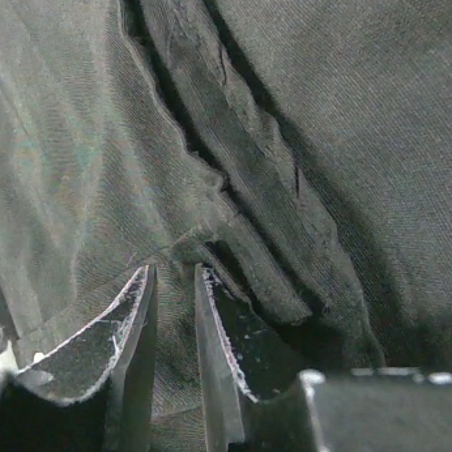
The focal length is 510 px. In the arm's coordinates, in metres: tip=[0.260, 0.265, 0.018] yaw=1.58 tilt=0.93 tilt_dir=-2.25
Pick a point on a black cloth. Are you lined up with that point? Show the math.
Black cloth: at (94, 132)
Spot straight below the gripper: (176, 282)
Offset right in the picture ≈ -0.043 m
Offset up in the picture ≈ 0.038 m
Picture right, in the arm's axes = (cos(yaw), sin(yaw)) = (cos(1.58), sin(1.58)) = (-0.009, 1.000)
Picture up, in the arm's axes = (-sin(yaw), cos(yaw)) = (-1.000, -0.009)
Move = offset right · picture right + offset up · picture up = -0.043 · (-0.009, 1.000) + 0.038 · (-1.000, -0.009) = (-0.038, -0.043) m
Goal = tip + move = (0.260, 0.265) + (-0.038, -0.043) = (0.222, 0.222) m
Distance to move = √((-0.038)² + (-0.043)²) = 0.057 m
Lined up (within 0.02 m)? 0.057 ≥ 0.02, so no
